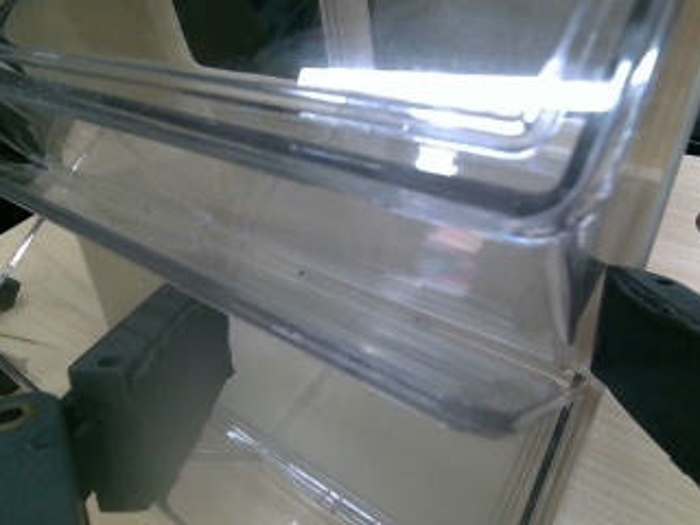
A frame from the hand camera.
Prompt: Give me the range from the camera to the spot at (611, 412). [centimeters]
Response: 23.2 cm

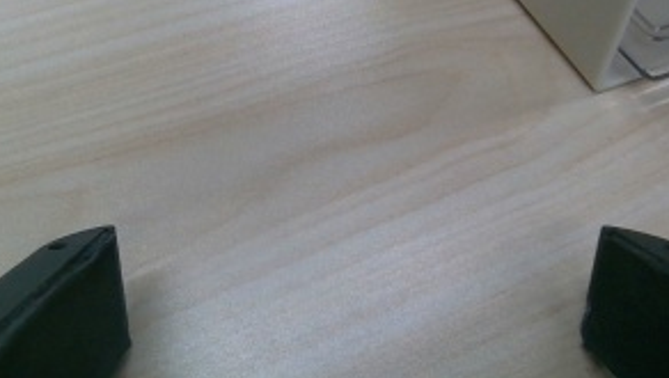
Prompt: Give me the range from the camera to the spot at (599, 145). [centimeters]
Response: 16.3 cm

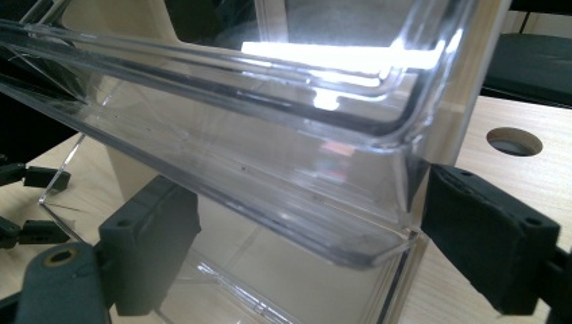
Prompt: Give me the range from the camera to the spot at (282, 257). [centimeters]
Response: 25.2 cm

